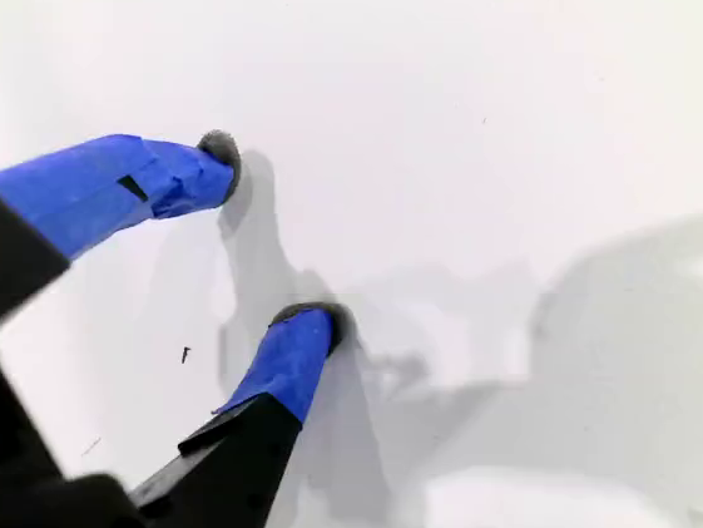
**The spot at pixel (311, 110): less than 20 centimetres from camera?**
Yep

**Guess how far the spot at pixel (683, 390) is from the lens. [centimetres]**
12.0 centimetres

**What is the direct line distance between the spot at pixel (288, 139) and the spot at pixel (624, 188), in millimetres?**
86 millimetres

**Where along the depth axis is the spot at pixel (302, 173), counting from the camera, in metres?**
0.156 metres

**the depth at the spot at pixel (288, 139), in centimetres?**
15.7 centimetres

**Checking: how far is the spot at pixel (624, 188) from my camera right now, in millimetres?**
118 millimetres

